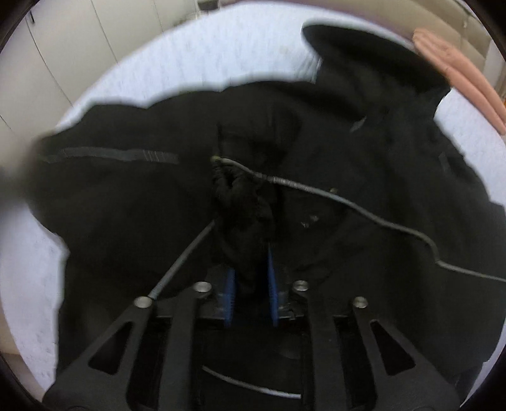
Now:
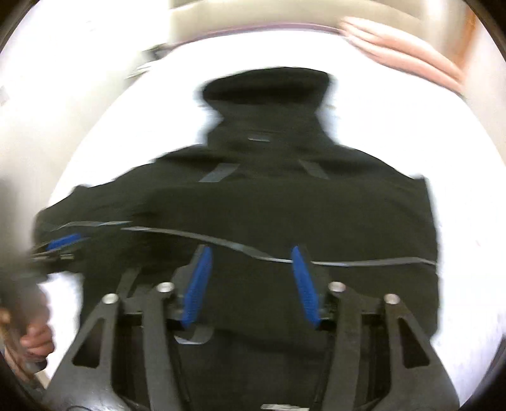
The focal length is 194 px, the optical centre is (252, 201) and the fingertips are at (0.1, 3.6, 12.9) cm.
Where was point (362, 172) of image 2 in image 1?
[471, 182]
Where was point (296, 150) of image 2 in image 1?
[428, 139]
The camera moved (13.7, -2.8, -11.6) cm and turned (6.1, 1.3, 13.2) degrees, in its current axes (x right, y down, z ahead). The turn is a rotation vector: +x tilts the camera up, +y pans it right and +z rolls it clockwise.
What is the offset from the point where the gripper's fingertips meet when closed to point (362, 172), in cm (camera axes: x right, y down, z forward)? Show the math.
Match in image 1: (471, 182)
Lens distortion: too large to triangulate
Depth: about 23.8 cm
Right of the camera: about 15.4 cm
Down from the camera: about -4.0 cm
From the fingertips = (right, down, depth) - fingertips = (15.4, -4.0, 23.8) - (0.1, 3.6, 12.9) = (15.3, -7.6, 10.9) cm
Would the fingertips close on that exact spot? no
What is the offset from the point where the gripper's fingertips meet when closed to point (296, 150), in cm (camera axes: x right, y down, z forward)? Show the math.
Match in image 1: (428, 139)
Lens distortion: too large to triangulate
Depth: about 28.3 cm
Right of the camera: about 6.7 cm
Down from the camera: about -7.7 cm
From the fingertips = (right, down, depth) - fingertips = (6.7, -7.7, 28.3) - (0.1, 3.6, 12.9) = (6.6, -11.3, 15.4) cm
Would the fingertips close on that exact spot? no
